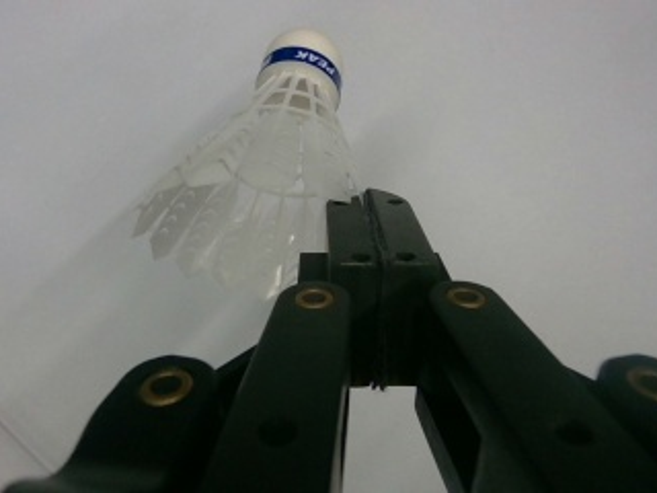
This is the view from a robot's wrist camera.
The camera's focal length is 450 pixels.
Along the depth axis, pixel (x=399, y=457) lies beyond pixel (x=475, y=465) by thirteen centimetres.
The camera's distance to pixel (x=72, y=424) is greater than its distance to pixel (x=185, y=383) by eleven centimetres.
Taking depth into account, pixel (x=72, y=424) and pixel (x=475, y=465) are seventeen centimetres apart.
From the viewpoint of this photo, pixel (x=413, y=132) is twenty-two centimetres away.
The Euclidean distance from pixel (x=399, y=457) to pixel (x=413, y=132) measures fifteen centimetres.
The distance from the camera to pixel (x=358, y=50) is twenty-three centimetres.
